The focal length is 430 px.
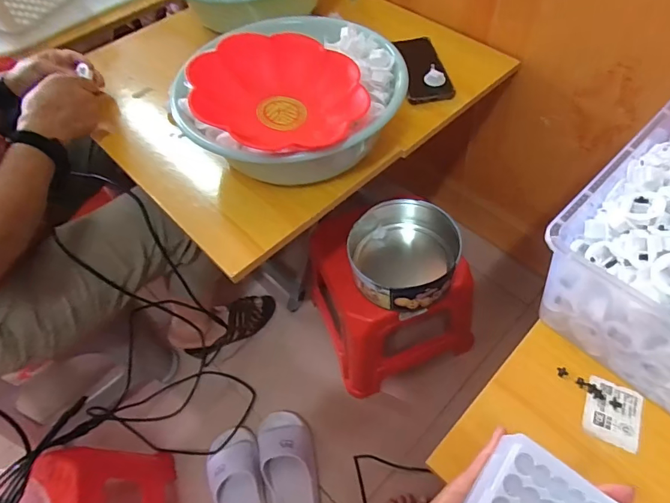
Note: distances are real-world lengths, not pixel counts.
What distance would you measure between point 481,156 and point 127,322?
2.603 ft

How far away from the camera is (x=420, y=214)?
2.408 feet

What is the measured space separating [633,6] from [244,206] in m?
0.596

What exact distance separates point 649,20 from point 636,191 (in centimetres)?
33.4

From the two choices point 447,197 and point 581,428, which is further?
point 447,197

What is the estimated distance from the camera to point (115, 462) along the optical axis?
0.717 meters

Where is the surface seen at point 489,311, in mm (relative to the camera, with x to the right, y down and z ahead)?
(346, 134, 941)

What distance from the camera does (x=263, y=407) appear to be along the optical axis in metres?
0.938

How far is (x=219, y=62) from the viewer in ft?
1.817

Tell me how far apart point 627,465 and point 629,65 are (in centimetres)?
53.9

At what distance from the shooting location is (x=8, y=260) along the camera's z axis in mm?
561

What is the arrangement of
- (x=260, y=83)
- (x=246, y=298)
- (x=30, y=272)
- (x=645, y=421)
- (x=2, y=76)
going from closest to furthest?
(x=645, y=421) < (x=260, y=83) < (x=30, y=272) < (x=2, y=76) < (x=246, y=298)

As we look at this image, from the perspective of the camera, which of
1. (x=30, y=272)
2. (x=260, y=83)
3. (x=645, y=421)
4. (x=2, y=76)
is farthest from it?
(x=2, y=76)

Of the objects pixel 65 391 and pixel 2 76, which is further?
pixel 65 391

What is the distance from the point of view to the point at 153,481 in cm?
77.6

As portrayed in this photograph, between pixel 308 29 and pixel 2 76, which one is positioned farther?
pixel 2 76

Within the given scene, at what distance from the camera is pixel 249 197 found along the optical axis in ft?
2.050

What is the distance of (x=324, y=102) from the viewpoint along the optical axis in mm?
576

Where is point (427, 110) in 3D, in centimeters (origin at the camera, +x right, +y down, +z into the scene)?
(14.6, -21.9, 66.4)

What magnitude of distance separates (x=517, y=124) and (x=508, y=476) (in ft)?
2.306

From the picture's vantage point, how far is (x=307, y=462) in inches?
32.85

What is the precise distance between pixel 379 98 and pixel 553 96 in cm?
34.7

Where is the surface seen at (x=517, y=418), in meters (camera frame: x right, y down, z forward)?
(0.172, 0.156, 0.392)
